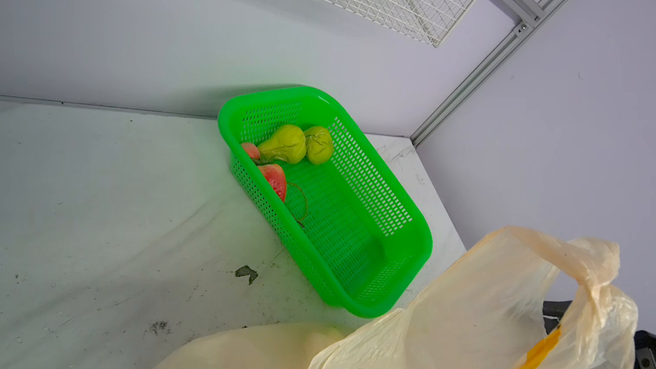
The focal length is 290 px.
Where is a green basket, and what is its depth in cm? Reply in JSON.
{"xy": [358, 245], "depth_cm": 57.3}
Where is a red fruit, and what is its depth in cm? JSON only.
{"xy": [272, 170], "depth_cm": 46.7}
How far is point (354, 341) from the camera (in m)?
0.218
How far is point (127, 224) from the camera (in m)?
0.375
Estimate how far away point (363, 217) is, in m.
0.609
